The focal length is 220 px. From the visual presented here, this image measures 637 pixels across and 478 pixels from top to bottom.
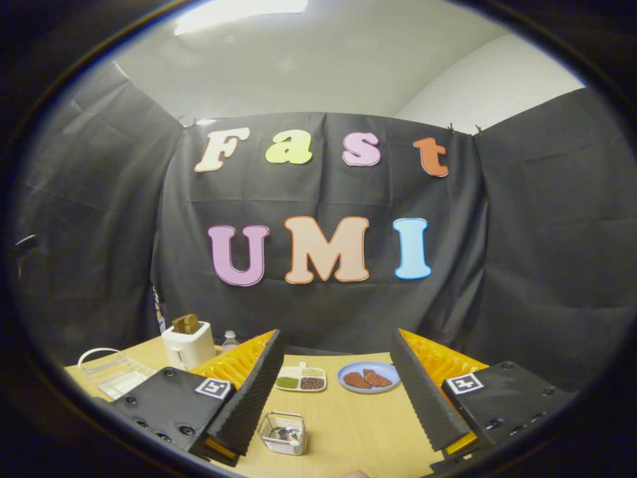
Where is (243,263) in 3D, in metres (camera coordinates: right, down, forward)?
(-0.343, 0.127, 0.948)

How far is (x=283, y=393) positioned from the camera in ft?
1.566

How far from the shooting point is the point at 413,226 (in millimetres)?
942

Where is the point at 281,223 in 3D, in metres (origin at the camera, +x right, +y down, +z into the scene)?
(-0.168, -0.081, 0.974)

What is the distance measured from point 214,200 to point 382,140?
3.171 ft

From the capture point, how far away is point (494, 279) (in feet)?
2.474

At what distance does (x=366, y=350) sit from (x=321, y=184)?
35.92 inches

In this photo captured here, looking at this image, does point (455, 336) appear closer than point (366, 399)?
No

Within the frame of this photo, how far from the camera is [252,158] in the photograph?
105.3 centimetres

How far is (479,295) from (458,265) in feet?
0.715

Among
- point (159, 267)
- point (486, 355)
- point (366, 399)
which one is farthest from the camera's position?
point (159, 267)

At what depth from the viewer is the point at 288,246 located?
3.124 feet

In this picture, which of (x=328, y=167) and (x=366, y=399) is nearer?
(x=366, y=399)

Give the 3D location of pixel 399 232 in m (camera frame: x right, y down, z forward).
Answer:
(0.367, -0.035, 0.945)

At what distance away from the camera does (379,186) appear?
1.005 m

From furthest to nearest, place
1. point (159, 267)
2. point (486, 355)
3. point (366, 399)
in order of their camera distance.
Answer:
point (159, 267), point (486, 355), point (366, 399)

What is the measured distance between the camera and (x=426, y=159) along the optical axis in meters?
1.023

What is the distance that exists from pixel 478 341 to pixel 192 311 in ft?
4.671

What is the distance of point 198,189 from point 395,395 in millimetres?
1321

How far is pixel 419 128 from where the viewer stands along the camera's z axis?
1.071 m

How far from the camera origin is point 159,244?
3.035 ft

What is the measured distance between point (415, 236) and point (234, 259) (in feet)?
2.764

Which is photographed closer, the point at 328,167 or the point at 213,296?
the point at 213,296
